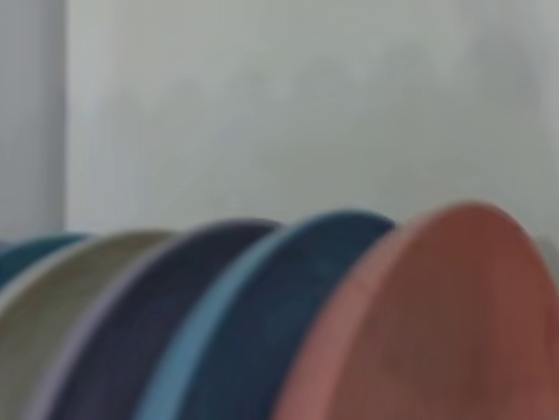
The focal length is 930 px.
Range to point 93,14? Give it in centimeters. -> 43.2 centimeters
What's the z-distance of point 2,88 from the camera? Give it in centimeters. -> 43.3 centimeters
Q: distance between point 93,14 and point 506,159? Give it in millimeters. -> 209 millimeters
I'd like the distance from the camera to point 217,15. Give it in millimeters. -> 394 millimeters
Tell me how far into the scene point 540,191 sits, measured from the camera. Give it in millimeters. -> 319 millimeters
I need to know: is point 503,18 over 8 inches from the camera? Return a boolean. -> True
